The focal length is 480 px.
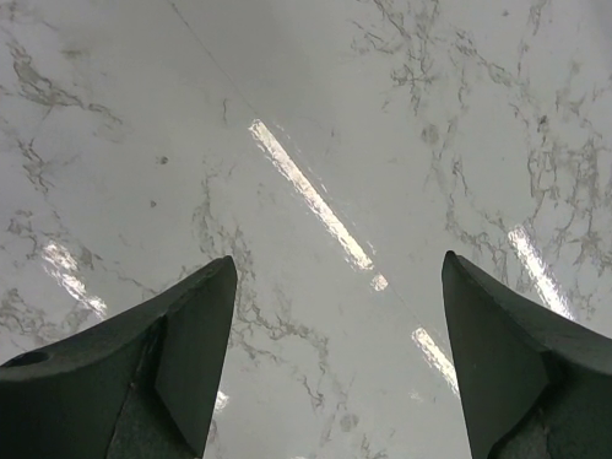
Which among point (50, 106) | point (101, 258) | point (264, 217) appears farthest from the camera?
point (264, 217)

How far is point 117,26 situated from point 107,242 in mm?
104

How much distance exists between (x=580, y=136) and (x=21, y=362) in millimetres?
378

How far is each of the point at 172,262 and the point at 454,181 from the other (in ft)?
0.600

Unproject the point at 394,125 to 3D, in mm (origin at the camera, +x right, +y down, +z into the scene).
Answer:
(54, -63, 288)

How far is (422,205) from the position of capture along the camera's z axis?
12.07 inches

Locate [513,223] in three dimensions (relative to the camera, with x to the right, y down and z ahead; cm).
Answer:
(15.0, -0.4, 33.7)

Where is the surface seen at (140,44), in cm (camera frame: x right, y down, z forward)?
(-7.9, -8.9, 23.2)

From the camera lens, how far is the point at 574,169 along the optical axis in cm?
34.9

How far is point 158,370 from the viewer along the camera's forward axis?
93 mm

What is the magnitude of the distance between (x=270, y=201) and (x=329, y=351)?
103mm

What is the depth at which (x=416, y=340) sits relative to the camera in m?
0.326

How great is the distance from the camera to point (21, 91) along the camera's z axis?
220mm

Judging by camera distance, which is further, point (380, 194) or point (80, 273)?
point (380, 194)

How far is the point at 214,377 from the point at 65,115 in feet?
0.529

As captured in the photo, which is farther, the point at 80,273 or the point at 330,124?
the point at 330,124

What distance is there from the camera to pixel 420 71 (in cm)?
28.7

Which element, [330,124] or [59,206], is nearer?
[59,206]

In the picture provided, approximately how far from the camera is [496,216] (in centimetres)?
33.0

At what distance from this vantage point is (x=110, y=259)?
24.8 centimetres

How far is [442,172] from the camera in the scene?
1.007ft

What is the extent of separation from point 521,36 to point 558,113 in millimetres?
65

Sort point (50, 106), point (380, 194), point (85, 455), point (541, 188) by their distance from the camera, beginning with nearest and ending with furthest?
point (85, 455) → point (50, 106) → point (380, 194) → point (541, 188)
